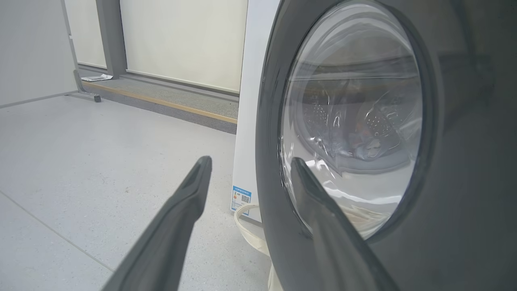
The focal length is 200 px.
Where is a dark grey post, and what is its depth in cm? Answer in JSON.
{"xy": [117, 53], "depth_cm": 180.2}
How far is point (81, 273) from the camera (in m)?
0.51
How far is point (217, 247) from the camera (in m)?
0.62
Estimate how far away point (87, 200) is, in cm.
74.8
